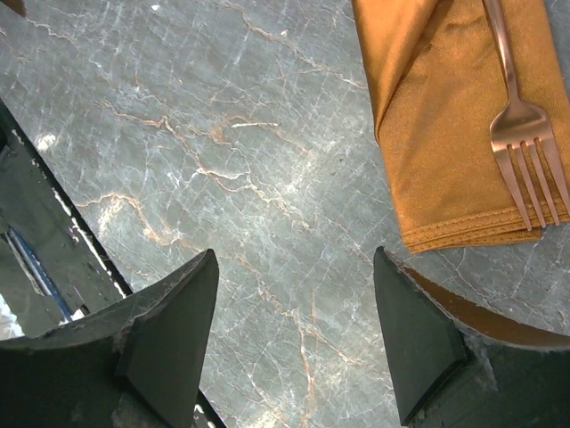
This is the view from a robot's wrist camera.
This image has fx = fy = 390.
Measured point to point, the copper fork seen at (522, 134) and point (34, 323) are 0.391 m apart.
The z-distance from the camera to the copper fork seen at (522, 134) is 0.179 m.
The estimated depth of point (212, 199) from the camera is 0.266 m.
